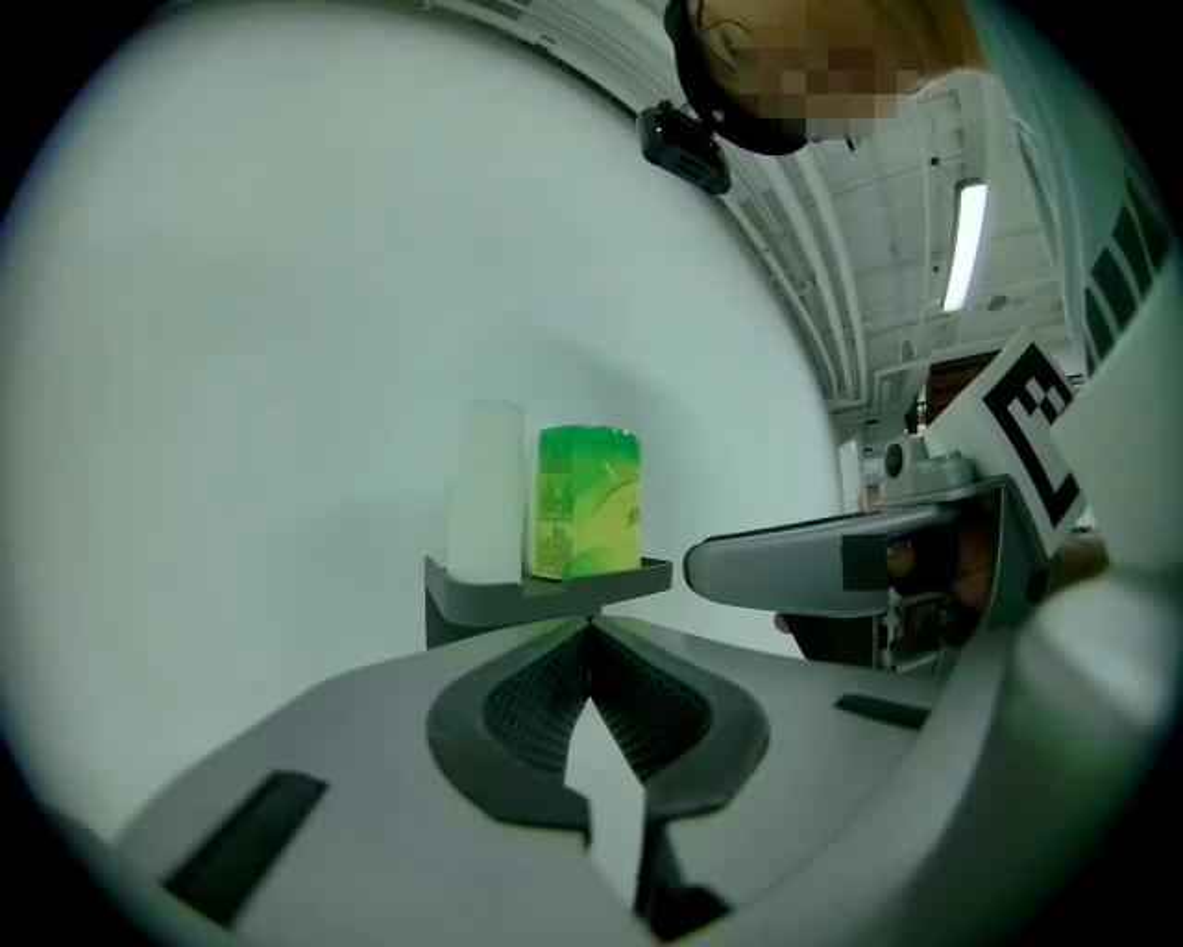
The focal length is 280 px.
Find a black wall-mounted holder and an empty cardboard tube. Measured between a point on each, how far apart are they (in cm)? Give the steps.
Black wall-mounted holder: pixel (546, 590), depth ≈ 14.2 cm
Empty cardboard tube: pixel (490, 489), depth ≈ 13.4 cm
Gap in the image plane ≈ 6.1 cm
Depth gap = 14.2 − 13.4 = 0.8 cm
Distance = √(gap in the image plane² + depth gap²) = √(6.1² + 0.8²) = 6.2 cm
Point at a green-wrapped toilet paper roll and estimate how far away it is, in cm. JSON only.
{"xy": [588, 502], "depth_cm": 17.2}
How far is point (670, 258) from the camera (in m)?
0.44
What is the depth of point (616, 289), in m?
0.33
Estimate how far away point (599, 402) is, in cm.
29.3
